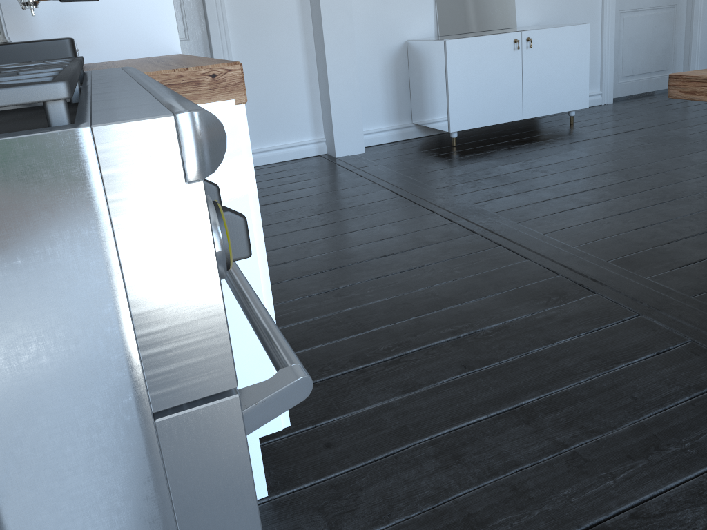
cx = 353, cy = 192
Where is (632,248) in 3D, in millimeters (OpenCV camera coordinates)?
(1057, 210, 2301)

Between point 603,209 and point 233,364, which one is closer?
point 233,364

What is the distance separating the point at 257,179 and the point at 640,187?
2201 mm

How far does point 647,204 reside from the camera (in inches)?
108

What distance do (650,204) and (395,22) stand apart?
234cm

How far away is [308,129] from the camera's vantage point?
4.33 meters

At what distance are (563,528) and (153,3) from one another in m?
1.59

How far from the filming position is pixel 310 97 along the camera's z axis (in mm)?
4281

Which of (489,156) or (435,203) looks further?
(489,156)

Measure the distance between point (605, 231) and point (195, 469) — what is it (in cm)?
238

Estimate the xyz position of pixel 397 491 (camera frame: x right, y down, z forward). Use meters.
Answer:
(0.09, 0.61, 1.25)

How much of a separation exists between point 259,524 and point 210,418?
0.10 meters

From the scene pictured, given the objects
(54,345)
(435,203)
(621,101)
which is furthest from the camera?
(621,101)

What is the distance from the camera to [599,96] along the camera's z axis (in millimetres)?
5281

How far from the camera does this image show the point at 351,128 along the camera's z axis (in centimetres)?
423

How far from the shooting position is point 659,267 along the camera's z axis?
6.97 ft

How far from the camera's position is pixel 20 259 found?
326 millimetres

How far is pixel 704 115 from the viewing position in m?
4.48

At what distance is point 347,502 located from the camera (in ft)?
4.03

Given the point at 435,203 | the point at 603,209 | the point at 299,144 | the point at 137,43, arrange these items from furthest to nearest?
the point at 299,144, the point at 435,203, the point at 603,209, the point at 137,43

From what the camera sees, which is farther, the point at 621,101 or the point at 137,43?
the point at 621,101

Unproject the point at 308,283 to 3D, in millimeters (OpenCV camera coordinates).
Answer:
(-165, 339, 2256)

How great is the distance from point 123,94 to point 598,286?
1.88 meters
